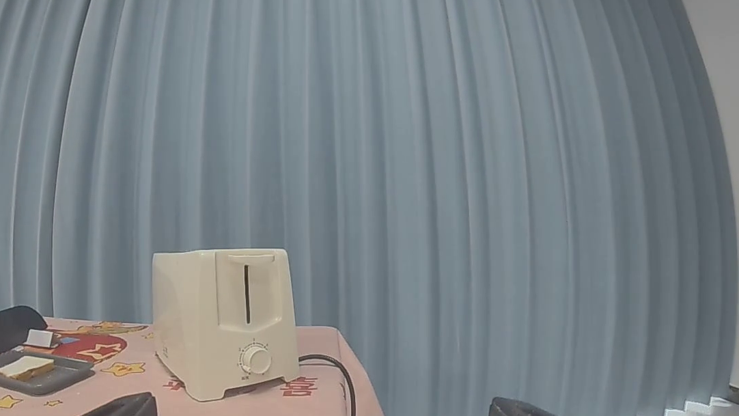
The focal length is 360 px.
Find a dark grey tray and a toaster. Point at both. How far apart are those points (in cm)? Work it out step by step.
Dark grey tray: pixel (77, 371), depth ≈ 36.8 cm
Toaster: pixel (223, 305), depth ≈ 36.5 cm
Offset across the image ≈ 21.8 cm
Depth offset = 36.8 - 36.5 = 0.3 cm
Distance = sqrt(offset across the image^2 + depth offset^2) = sqrt(21.8^2 + 0.3^2) = 21.8 cm
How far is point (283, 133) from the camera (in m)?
1.258
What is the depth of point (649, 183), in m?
1.205
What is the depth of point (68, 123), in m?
1.238
